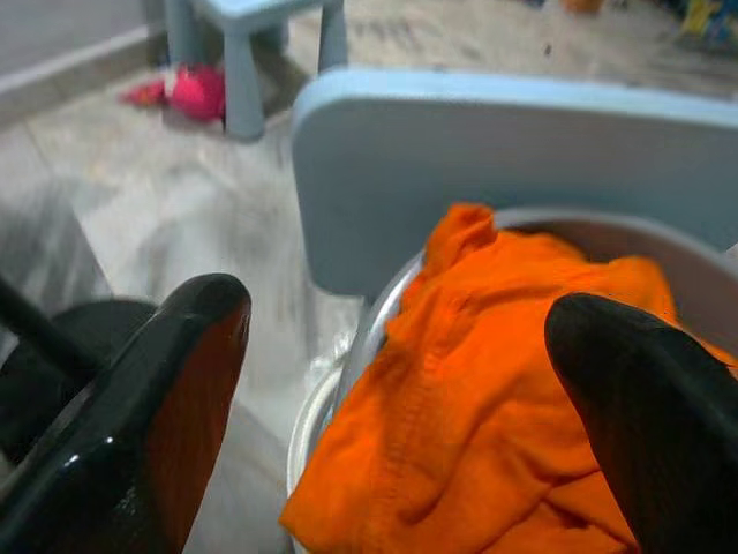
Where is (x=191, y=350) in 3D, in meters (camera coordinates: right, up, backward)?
(-0.027, -0.011, -0.068)

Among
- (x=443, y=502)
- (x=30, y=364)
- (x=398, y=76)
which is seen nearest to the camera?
(x=443, y=502)

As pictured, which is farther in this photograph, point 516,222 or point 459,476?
point 516,222

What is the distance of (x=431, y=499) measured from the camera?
0.174 m

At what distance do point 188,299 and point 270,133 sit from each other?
3.378 feet

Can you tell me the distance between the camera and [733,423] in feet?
0.188

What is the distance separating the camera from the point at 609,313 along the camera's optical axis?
83mm

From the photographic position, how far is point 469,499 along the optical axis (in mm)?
174

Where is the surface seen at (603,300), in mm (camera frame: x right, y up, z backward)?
(45, -4, -90)

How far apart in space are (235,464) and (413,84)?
26.57 inches

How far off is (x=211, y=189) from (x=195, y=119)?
18.7 cm

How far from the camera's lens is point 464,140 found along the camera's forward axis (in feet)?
0.900

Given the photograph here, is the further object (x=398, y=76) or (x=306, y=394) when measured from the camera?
(x=306, y=394)

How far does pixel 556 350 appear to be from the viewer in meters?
0.100

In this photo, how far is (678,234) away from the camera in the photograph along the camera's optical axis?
314 mm

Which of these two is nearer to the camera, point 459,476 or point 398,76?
point 459,476

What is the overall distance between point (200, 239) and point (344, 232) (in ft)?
2.157

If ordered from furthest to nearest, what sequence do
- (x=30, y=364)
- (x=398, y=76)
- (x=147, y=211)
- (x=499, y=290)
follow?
(x=147, y=211) > (x=30, y=364) > (x=398, y=76) > (x=499, y=290)

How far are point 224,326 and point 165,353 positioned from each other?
18 mm

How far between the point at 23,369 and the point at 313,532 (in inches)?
31.45

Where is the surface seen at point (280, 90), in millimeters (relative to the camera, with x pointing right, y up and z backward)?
(-219, 446, -1093)

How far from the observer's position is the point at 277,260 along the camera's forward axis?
0.908 m

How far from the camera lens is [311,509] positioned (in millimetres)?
181
